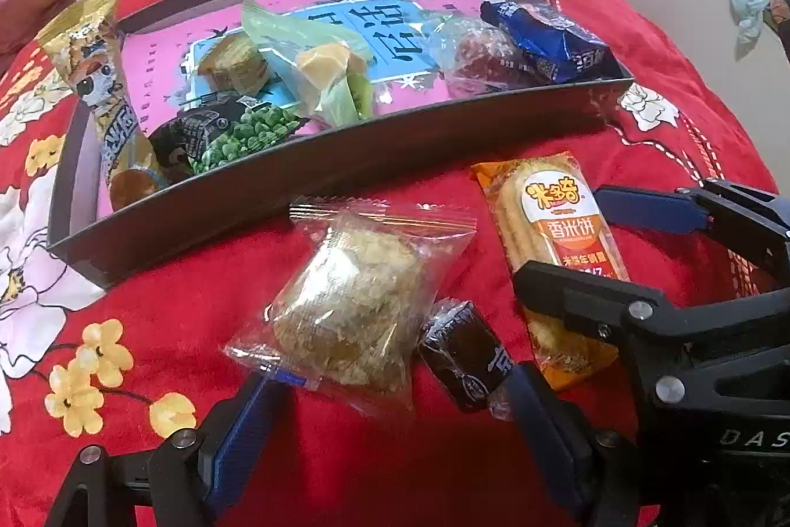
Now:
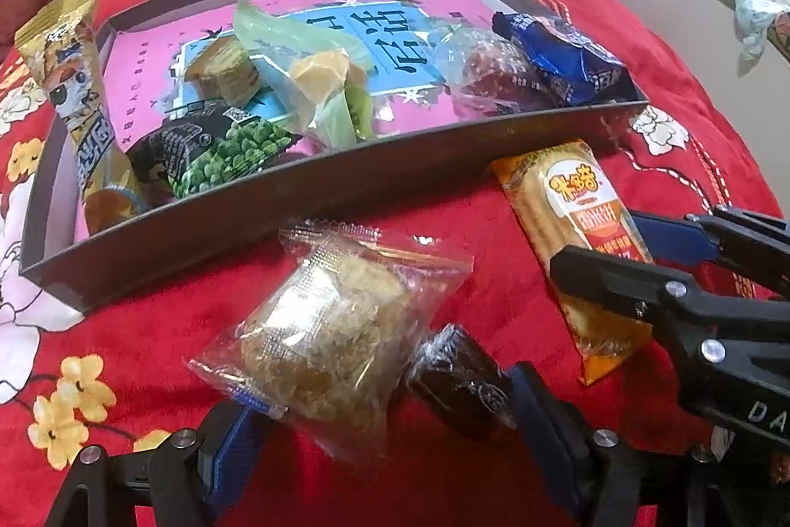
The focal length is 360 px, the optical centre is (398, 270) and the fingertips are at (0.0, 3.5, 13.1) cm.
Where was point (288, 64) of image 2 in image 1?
[294, 56]
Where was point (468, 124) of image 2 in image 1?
[461, 100]
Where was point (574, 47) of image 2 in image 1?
[556, 30]
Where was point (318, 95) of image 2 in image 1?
[322, 82]
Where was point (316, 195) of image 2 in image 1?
[323, 170]
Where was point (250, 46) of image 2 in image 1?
[258, 41]
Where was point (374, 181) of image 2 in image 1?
[375, 155]
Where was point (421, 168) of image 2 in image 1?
[418, 143]
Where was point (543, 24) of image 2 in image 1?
[528, 10]
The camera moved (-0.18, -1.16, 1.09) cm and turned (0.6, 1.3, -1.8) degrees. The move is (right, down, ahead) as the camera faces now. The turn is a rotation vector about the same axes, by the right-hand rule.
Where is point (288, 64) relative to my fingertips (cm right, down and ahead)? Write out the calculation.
Same point in image 1: (294, 56)
Lens distortion: too large to triangulate
Depth by eye ≈ 11.9 cm
Right of the camera ≈ -4.3 cm
Down from the camera ≈ -8.0 cm
From the fingertips = (right, down, depth) − fingertips = (-4.3, -8.0, 11.9) − (0.0, 3.5, 13.1) = (-4.3, -11.5, -1.2) cm
Would closing now pinch that exact spot? no
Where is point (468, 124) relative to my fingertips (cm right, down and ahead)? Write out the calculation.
Same point in image 1: (461, 100)
Lens distortion: too large to triangulate
Depth by eye ≈ 11.4 cm
Right of the camera ≈ 2.4 cm
Down from the camera ≈ -5.0 cm
From the fingertips = (right, down, depth) − fingertips = (2.4, -5.0, 11.4) − (0.0, 3.5, 13.1) = (2.4, -8.5, -1.7) cm
Would closing now pinch that exact spot? no
